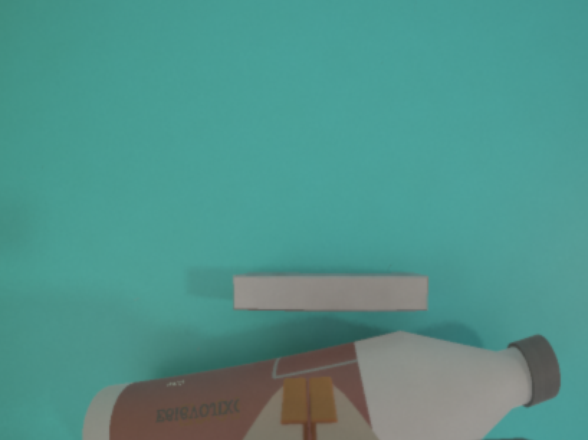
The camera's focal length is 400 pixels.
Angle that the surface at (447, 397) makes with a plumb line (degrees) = 55°
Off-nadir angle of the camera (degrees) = 8°
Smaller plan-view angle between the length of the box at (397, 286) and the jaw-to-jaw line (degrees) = 2°
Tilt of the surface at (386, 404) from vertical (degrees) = 61°
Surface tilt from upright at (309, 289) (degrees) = 90°
